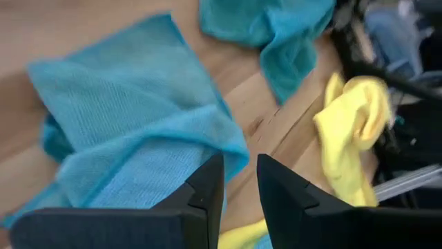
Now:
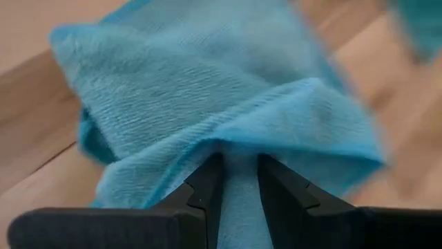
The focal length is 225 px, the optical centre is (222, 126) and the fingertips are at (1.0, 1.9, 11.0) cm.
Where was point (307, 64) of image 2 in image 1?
[207, 99]
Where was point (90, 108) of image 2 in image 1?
[56, 116]
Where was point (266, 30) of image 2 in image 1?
[182, 78]
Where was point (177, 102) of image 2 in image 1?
[121, 115]
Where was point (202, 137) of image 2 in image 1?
[145, 135]
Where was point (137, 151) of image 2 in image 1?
[93, 146]
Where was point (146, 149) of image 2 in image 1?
[100, 144]
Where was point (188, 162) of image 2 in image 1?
[133, 153]
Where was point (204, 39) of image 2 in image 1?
[139, 77]
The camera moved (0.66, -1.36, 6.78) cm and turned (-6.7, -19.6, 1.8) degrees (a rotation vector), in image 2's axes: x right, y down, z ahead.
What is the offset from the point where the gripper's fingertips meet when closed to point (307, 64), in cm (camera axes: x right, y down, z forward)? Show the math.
In image 1: (207, 99)
Lens distortion: small
With the camera's turn undone = (207, 99) rotated by (6.7, 19.6, -1.8) degrees = (285, 69)
Shift in x = 285 - 307 = -22 px
Pixels from centre = 285 - 222 = 63 px
Depth = (focal length * move right - pixels from centre * move ahead) / shift = (225 * 0.66 - 63 * 6.78) / (-22) = (148.5 - 427.14) / (-22) = -278.64 / (-22) = 12.7 cm
Right of the camera = (x - centre x) * depth / focal length = (307 - 222) * 12.7 / 225 = 4.8 cm
Down from the camera = (y - centre y) * depth / focal length = (64 - 126) * 12.7 / 225 = -3.5 cm
Offset = (right, down, depth) - fingertips = (4.8, -3.5, 12.7) - (1.0, 1.9, 11.0) = (3.8, -5.4, 1.7) cm
If I closed now, would that point be between the fingertips? no
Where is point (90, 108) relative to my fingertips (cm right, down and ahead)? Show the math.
In image 1: (56, 116)
Lens distortion: small
With the camera's turn undone = (56, 116) rotated by (6.7, 19.6, -1.8) degrees = (152, 96)
Shift in x = 152 - 90 = 62 px
Pixels from centre = 152 - 222 = -70 px
Depth = (focal length * move right - pixels from centre * move ahead) / shift = (225 * 0.66 - (-70) * 6.78) / 62 = (148.5 - (-474.6)) / 62 = 623.1 / 62 = 10.1 cm
Right of the camera = (x - centre x) * depth / focal length = (90 - 222) * 10.1 / 225 = -5.9 cm
Down from the camera = (y - centre y) * depth / focal length = (108 - 126) * 10.1 / 225 = -0.8 cm
Offset = (right, down, depth) - fingertips = (-5.9, -0.8, 10.1) - (1.0, 1.9, 11.0) = (-6.9, -2.7, -0.9) cm
If I closed now, would that point be between the fingertips? no
